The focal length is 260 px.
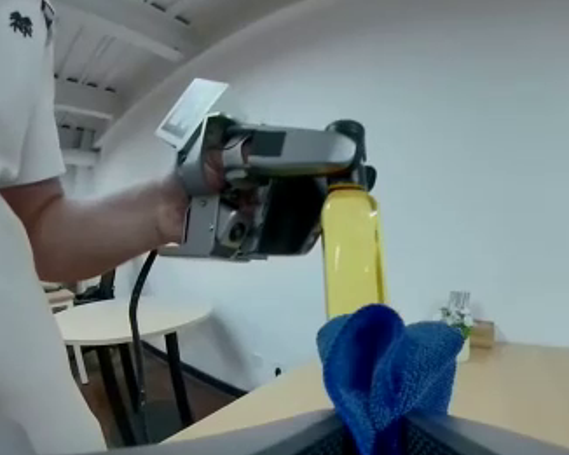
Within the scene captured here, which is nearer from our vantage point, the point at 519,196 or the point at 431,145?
the point at 519,196

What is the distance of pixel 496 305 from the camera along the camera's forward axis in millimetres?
769

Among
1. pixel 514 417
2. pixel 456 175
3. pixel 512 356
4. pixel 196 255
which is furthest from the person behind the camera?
pixel 456 175

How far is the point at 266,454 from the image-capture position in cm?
6.1

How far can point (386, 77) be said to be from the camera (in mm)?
1152

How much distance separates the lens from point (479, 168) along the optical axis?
0.866 m

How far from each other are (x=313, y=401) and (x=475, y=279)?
79.0 cm

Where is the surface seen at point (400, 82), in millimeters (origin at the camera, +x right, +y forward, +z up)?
(487, 1107, 701)

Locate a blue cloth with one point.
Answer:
[381, 365]

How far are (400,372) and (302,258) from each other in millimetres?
1309

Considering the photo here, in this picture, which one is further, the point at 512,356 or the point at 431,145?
the point at 431,145

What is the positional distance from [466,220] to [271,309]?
115.5 centimetres

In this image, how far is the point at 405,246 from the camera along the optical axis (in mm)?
1037

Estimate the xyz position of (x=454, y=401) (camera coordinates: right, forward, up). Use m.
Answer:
(0.383, 0.444, -0.417)

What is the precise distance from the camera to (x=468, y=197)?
34.86 inches

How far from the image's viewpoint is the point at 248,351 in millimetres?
1663

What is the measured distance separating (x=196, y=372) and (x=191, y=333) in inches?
13.63

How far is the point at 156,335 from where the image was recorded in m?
1.169
